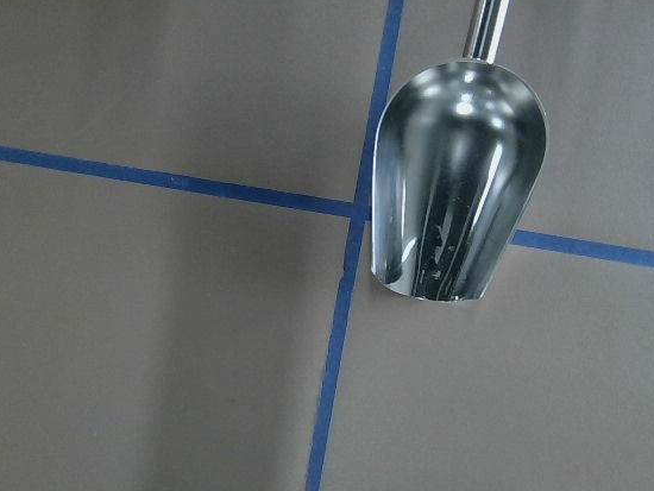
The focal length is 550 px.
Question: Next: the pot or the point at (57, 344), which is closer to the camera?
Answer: not in the image

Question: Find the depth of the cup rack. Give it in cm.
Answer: can't see any cup rack

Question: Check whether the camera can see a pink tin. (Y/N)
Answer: N

Question: Does this frame include the metal scoop? (Y/N)
Answer: Y

